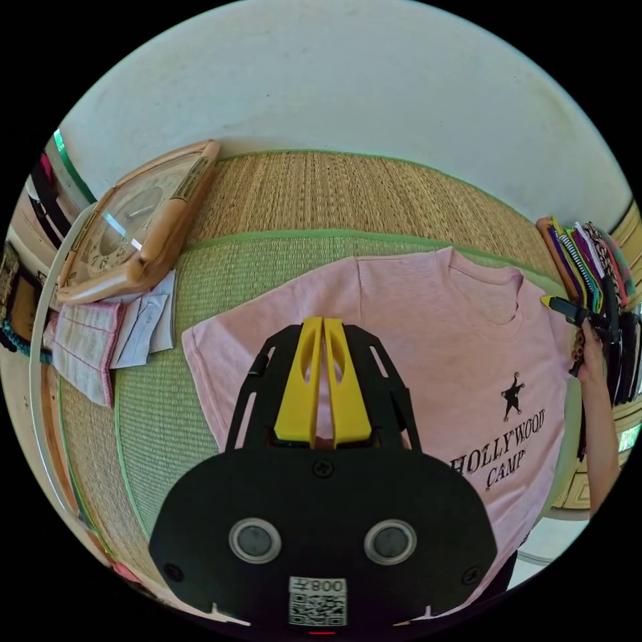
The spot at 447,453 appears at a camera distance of 7.6 in.
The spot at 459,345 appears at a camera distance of 9.3 in.
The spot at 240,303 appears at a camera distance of 9.3 in.
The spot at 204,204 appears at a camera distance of 11.5 in.
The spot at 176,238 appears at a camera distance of 8.5 in.
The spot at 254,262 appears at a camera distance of 10.0 in.
